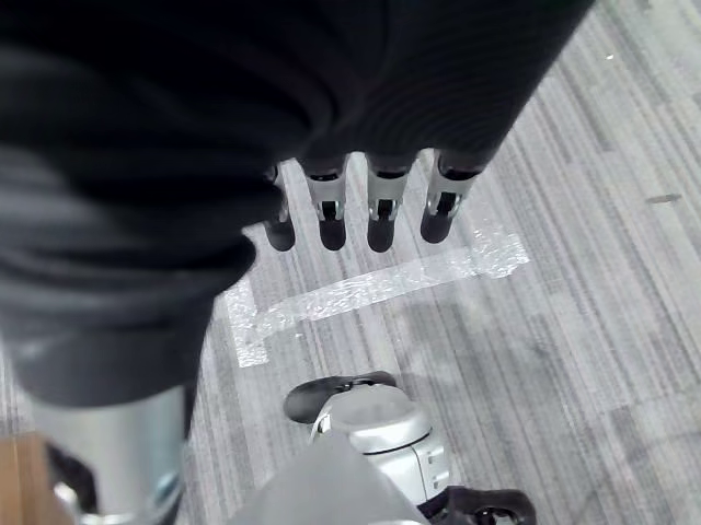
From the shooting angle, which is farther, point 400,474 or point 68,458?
point 400,474

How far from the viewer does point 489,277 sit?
1.875ft

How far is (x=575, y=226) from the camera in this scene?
56.3 cm

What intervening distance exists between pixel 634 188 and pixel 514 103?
2.142ft

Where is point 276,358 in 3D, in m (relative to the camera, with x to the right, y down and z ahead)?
(-0.101, 0.141, 0.610)

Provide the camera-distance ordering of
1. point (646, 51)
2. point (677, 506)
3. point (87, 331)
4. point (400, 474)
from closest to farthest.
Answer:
point (87, 331)
point (400, 474)
point (677, 506)
point (646, 51)

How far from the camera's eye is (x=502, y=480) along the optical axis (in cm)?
53.9

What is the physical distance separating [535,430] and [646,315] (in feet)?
0.808

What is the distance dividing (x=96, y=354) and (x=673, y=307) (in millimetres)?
730

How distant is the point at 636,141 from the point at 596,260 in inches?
8.44

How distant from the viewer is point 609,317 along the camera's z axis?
1.767 ft

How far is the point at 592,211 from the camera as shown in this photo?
0.562 meters

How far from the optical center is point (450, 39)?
5.6 cm

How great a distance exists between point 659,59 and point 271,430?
0.924 m

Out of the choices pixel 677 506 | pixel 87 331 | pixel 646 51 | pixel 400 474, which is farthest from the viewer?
pixel 646 51

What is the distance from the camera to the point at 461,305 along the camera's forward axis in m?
0.573

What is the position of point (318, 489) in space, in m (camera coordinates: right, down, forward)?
(-0.009, 0.121, 0.199)

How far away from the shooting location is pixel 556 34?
6.3 centimetres

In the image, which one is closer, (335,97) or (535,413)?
(335,97)

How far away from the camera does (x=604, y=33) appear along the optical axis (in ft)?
1.983

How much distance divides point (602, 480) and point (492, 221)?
1.413 ft

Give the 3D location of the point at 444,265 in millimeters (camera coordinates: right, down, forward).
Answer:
(187, -23, 585)

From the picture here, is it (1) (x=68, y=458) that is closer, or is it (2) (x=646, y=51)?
(1) (x=68, y=458)
